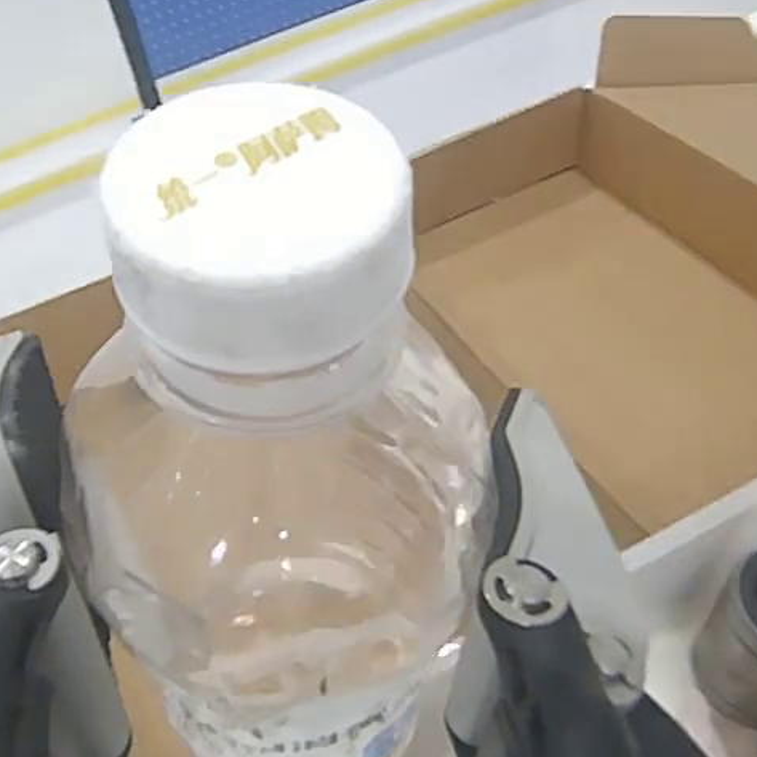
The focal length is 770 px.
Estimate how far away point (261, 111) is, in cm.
9.2
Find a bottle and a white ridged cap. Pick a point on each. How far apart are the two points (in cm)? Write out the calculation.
Bottle: pixel (272, 448), depth ≈ 10.0 cm
White ridged cap: pixel (260, 207), depth ≈ 8.3 cm
Difference in the image plane ≈ 2.7 cm
Depth difference = 10.0 - 8.3 = 1.7 cm
Total distance = √(difference in the image plane² + depth difference²) = √(2.7² + 1.7²) = 3.2 cm
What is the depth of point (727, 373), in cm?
43.9
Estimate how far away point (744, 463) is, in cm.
40.0
